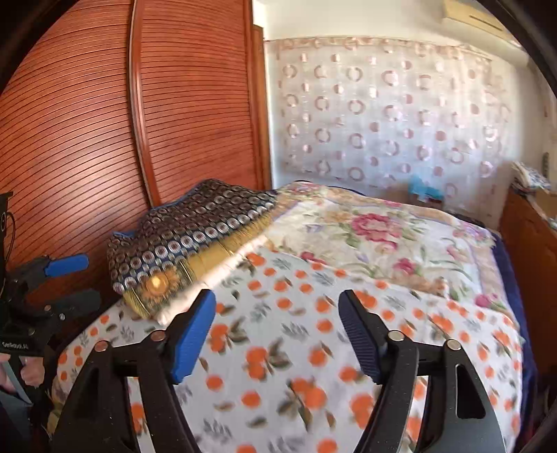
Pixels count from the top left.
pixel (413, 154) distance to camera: 54.3 inches
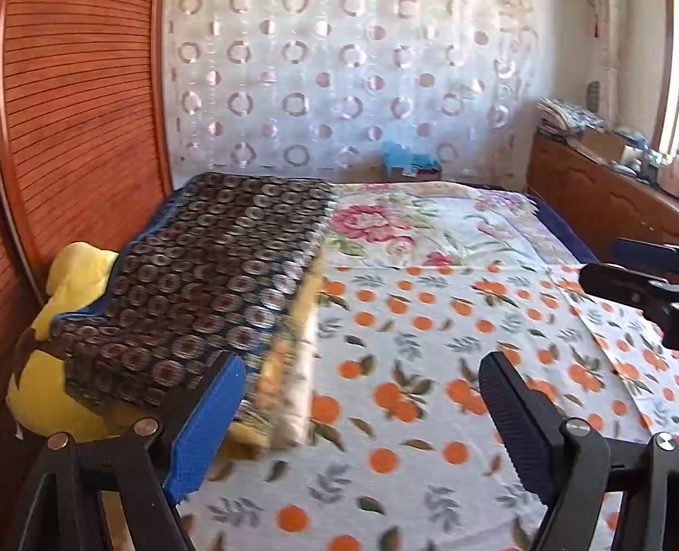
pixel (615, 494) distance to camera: 6.4 inches
